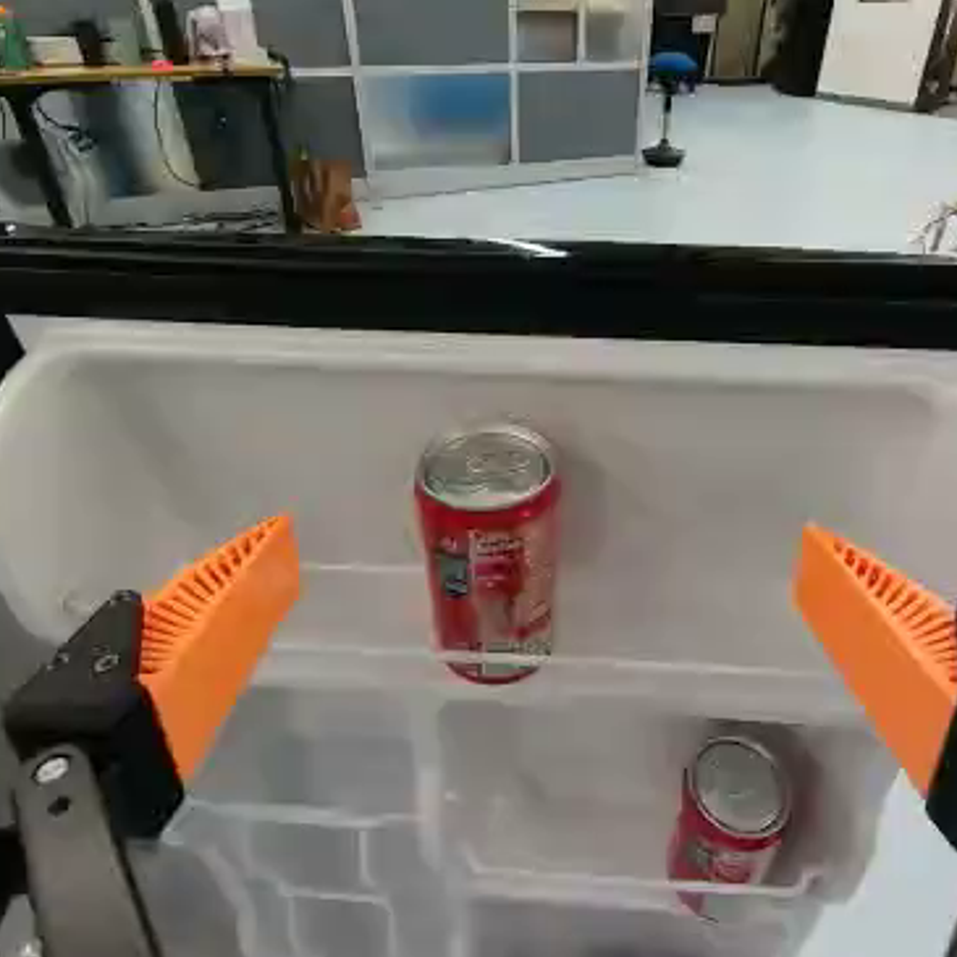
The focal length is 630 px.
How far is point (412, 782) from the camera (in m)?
0.328
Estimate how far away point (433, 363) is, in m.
0.245
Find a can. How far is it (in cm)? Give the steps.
Pixel: (486, 488)
Edge pixels: (479, 652), (491, 427)
Size in pixels = sqrt((491 - 479)**2 + (652 - 427)**2) = 225 px
True size ~ 9.1 cm
Depth = focal length * true size / size in pixels = 630 * 9.1 / 225 = 25.5 cm
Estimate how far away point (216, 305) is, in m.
0.251
